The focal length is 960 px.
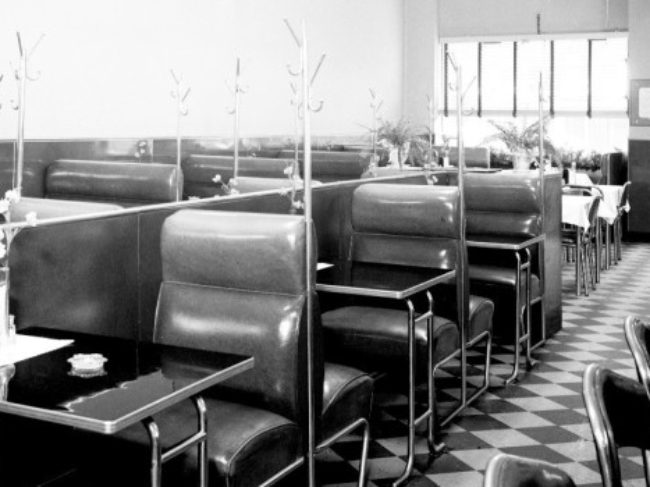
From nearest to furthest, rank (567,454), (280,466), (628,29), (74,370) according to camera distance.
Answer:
(74,370) → (280,466) → (567,454) → (628,29)

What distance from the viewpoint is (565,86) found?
13784mm

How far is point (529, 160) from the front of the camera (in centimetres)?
913

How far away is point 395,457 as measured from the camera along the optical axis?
14.2ft

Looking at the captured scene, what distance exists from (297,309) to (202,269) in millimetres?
410

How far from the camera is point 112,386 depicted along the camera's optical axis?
7.73 feet

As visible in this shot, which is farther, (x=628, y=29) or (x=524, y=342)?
(x=628, y=29)

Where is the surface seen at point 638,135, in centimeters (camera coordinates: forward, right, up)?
(1241, 382, 134)

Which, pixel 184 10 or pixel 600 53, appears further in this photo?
pixel 600 53

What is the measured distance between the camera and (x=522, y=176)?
20.0 ft

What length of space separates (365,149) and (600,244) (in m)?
2.47

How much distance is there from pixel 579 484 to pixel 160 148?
5.31m

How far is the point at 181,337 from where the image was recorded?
334 centimetres

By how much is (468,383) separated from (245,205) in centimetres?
185

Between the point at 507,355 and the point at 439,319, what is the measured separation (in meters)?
1.68

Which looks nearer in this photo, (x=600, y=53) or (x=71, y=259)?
(x=71, y=259)

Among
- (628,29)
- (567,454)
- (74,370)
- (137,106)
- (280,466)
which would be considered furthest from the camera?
(628,29)

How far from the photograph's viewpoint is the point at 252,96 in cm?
1007

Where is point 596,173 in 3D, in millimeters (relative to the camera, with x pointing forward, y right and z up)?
(12411, 3326, 876)

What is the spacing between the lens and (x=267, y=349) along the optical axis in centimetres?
318

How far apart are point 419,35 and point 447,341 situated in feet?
32.7

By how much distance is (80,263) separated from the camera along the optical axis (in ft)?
10.6

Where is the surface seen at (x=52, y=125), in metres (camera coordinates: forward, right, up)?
(7.15, -2.08, 0.90)
